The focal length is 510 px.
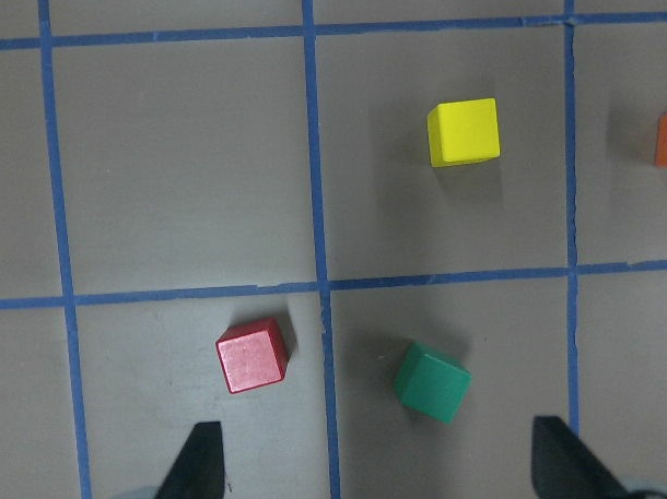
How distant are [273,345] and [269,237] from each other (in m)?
0.102

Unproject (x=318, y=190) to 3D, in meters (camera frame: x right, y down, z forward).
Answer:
(-0.014, -0.055, 0.472)

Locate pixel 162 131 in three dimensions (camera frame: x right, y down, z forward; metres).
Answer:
(-0.156, -0.108, 0.462)

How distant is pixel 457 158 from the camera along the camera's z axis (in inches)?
16.84

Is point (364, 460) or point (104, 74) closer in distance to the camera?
point (104, 74)

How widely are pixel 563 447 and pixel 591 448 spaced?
451 mm

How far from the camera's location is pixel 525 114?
1.558ft

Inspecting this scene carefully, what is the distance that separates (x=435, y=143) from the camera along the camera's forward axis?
44.6 centimetres

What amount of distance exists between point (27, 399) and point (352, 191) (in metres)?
0.361

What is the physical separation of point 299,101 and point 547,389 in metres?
0.365

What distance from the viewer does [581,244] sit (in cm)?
48.6

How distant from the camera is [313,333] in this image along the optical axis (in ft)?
1.580

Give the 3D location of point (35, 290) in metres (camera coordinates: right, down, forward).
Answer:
(-0.275, 0.038, 0.468)

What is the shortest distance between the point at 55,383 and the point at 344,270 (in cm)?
29.1

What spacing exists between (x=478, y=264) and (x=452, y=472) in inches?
8.09

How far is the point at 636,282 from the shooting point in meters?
0.491

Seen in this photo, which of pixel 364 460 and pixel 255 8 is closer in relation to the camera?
pixel 255 8

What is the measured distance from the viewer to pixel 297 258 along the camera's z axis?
476 millimetres

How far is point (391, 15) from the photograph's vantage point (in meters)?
0.463

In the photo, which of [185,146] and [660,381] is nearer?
[185,146]

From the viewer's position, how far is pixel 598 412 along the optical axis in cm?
49.9
